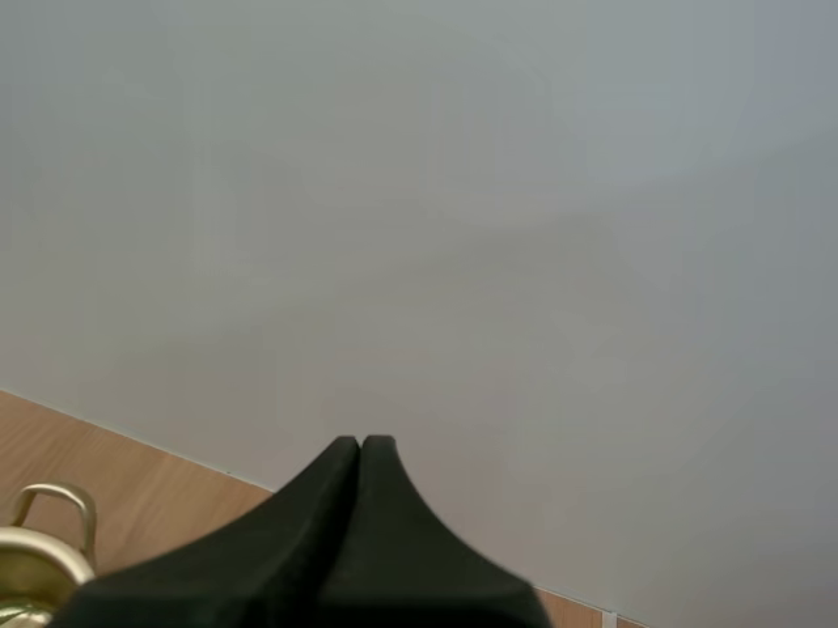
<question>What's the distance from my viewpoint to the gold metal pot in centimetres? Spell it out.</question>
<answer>Thirty-two centimetres</answer>
